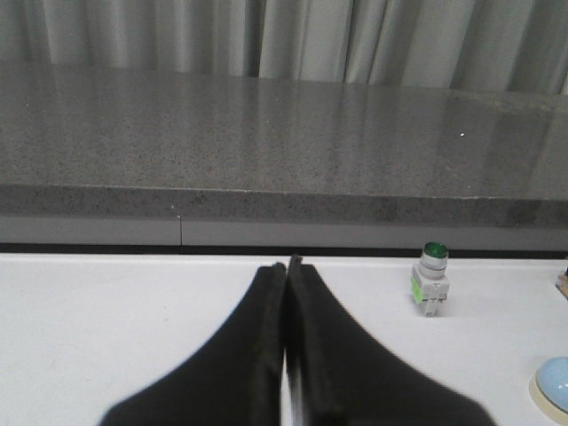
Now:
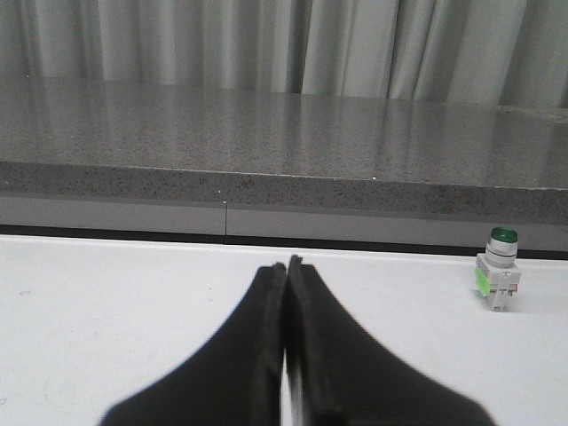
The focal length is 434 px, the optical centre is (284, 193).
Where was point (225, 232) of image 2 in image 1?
[181, 242]
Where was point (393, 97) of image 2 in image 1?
[349, 80]
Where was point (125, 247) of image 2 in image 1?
[81, 262]
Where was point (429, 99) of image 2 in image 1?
[385, 82]
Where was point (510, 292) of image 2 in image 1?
[440, 300]
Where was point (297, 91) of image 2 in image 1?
[255, 74]
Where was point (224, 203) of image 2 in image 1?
[178, 217]
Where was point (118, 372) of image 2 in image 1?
[78, 402]
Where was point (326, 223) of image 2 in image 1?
[277, 231]
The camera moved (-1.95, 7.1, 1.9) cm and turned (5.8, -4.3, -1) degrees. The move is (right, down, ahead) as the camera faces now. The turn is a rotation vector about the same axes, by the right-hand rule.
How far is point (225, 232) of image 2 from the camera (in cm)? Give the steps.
Match in image 1: (181, 242)
Lens distortion: small
With the camera's turn undone = (181, 242) rotated by (-5.8, 4.3, 1) degrees = (212, 285)
Shift in y = 285 - 232 = 53 px
Pixels from centre = 285 - 193 = 92 px
Depth = (focal length * move down - pixels from centre * move ahead) / shift = (434 * 7.1 - 92 * 1.9) / 53 = (3081.4 - 174.8) / 53 = 2906.6 / 53 = 54.8 cm
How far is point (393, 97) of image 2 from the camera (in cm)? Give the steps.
Match in image 1: (349, 80)
Lens distortion: small
With the camera's turn undone = (349, 80) rotated by (-5.8, 4.3, 1) degrees = (383, 126)
Shift in y = 126 - 97 = 29 px
Pixels from centre = 126 - 193 = -67 px
Depth = (focal length * move down - pixels from centre * move ahead) / shift = (434 * 7.1 - (-67) * 1.9) / 29 = (3081.4 - (-127.3)) / 29 = 3208.7 / 29 = 110.6 cm
